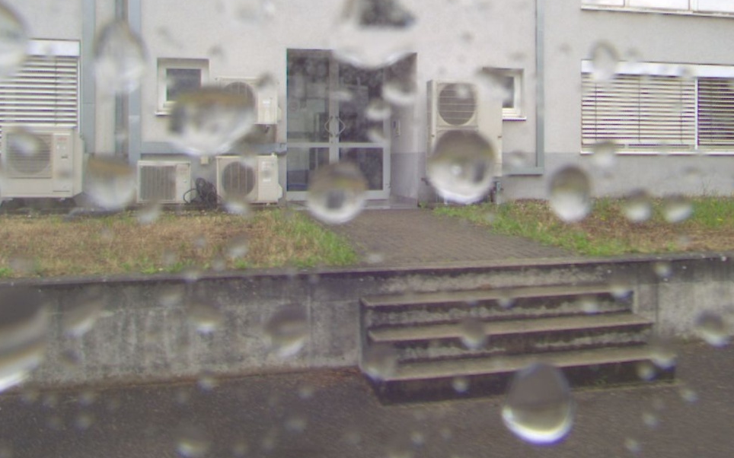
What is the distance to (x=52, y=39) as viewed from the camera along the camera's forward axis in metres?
9.79

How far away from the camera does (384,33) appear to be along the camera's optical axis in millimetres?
10659

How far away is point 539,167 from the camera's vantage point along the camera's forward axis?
37.1ft

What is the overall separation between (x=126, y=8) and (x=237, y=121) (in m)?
2.05

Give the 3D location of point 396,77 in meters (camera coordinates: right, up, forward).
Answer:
(0.48, 2.40, 12.13)

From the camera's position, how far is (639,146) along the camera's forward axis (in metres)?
11.9

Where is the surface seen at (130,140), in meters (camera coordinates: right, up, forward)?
(-3.13, 1.14, 10.02)

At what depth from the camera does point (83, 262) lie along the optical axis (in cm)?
566

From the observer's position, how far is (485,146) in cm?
1055

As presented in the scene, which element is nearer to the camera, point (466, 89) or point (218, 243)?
point (218, 243)

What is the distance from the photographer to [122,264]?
5.54m

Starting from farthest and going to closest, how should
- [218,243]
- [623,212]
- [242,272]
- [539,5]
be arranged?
[539,5], [623,212], [218,243], [242,272]

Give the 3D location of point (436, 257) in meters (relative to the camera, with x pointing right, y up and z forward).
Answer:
(0.55, -0.21, 5.92)

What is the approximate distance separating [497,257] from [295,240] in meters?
1.91

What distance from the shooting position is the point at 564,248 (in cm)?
652

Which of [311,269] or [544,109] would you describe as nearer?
[311,269]

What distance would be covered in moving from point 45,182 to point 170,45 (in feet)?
7.71

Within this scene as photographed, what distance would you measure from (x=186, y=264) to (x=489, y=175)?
6.04 meters

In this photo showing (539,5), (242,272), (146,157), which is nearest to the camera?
(242,272)

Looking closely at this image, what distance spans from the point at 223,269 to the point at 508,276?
2.05 metres

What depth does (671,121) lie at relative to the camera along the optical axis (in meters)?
11.9

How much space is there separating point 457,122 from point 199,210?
3.71m

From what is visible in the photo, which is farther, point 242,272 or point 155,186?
point 155,186
